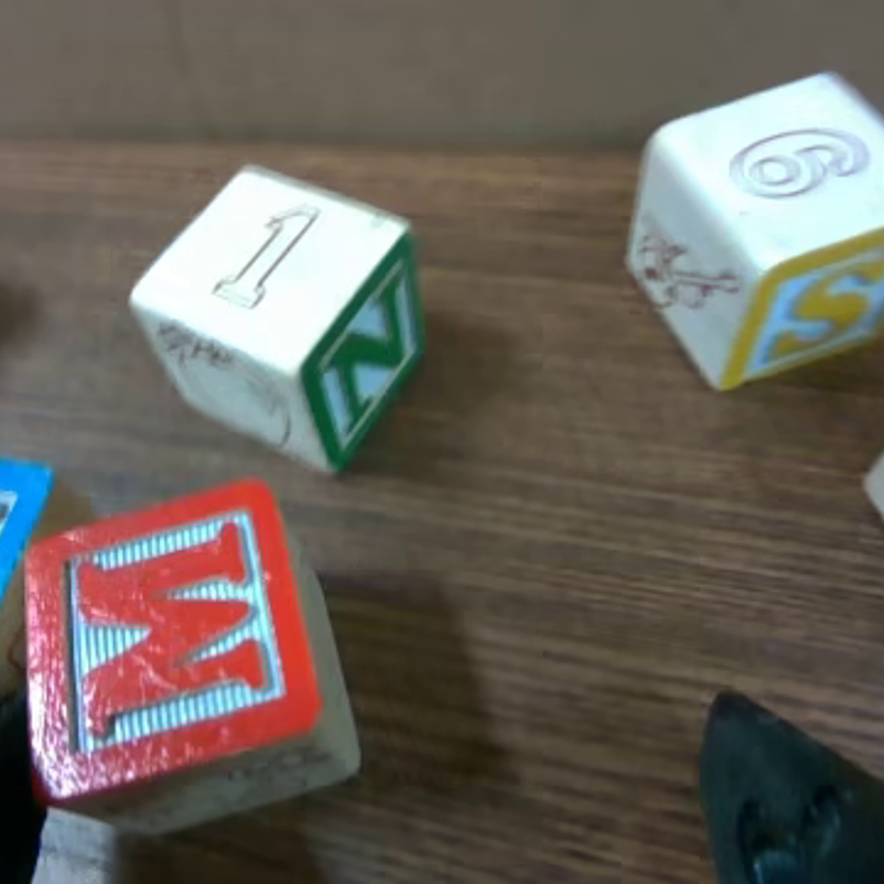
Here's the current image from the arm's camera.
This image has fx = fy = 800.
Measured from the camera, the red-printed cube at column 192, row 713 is 0.08 m away.
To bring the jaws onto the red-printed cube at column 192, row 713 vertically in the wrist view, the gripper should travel 0.01 m up.
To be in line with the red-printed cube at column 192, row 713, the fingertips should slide 0.02 m to the left.
